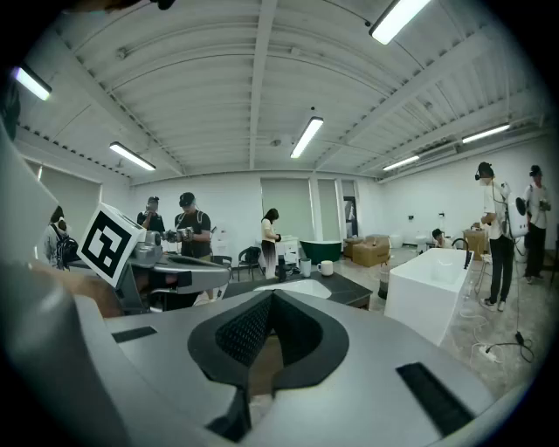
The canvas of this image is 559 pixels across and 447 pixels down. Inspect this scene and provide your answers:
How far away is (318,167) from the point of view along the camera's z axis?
3.600m

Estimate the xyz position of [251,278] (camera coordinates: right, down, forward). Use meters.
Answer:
(-0.579, 1.253, 2.837)

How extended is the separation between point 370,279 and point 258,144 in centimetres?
356.4

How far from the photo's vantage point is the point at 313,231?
4.075 metres

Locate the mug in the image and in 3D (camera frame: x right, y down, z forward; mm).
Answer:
[327,269], at (369, 336, 908)

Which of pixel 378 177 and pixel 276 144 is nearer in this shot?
pixel 276 144

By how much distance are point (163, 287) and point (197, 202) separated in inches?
148.17

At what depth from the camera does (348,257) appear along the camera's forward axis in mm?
3648

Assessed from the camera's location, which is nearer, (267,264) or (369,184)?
(267,264)

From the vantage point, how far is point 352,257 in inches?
127.84

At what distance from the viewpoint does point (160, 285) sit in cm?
10.7

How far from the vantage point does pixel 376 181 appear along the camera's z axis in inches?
181.96

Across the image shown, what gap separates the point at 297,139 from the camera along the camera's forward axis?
2308 mm

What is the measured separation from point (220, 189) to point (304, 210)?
8.293 feet

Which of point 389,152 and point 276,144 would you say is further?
point 389,152

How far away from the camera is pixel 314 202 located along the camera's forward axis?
13.187ft

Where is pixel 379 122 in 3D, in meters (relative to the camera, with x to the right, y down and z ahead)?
(1.993, -1.962, 1.802)

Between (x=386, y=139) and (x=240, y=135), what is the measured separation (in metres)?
3.278
